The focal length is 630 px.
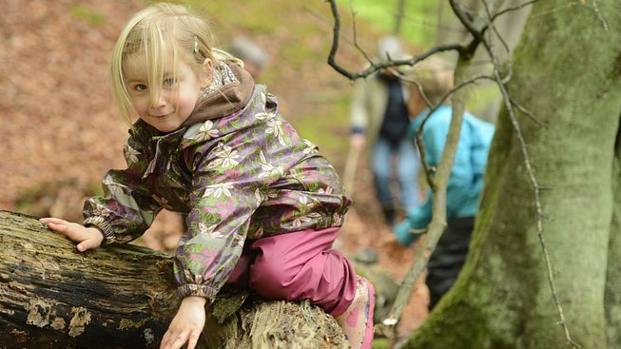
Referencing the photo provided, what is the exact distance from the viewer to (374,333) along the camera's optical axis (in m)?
3.00

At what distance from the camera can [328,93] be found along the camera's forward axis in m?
12.7

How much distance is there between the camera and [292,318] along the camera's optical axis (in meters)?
2.15

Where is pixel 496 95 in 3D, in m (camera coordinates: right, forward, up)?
(1.91, 6.45, 0.81)

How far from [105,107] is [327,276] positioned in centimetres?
763

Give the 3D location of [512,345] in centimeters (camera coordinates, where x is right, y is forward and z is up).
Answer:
(111, 348, -94)

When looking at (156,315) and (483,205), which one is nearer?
(156,315)

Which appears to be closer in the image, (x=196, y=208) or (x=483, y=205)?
(x=196, y=208)

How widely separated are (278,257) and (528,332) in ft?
5.88

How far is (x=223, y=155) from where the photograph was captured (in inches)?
84.4

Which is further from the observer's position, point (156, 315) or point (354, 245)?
point (354, 245)

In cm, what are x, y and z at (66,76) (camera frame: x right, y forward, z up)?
(-369, 956, 148)

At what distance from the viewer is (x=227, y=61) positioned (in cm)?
240

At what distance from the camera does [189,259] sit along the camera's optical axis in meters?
2.00

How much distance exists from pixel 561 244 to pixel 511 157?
564 millimetres

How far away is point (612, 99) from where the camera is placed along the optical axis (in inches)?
125

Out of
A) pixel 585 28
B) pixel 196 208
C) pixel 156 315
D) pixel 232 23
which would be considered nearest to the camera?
pixel 196 208

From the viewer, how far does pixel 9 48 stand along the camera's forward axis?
9.49 m

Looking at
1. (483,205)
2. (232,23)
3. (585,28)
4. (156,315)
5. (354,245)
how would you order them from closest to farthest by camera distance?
(156,315)
(585,28)
(483,205)
(354,245)
(232,23)

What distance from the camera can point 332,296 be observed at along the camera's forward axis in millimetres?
2420

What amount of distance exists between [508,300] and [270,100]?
190 cm

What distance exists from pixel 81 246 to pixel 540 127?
2325 millimetres

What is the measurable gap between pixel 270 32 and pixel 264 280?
40.7ft
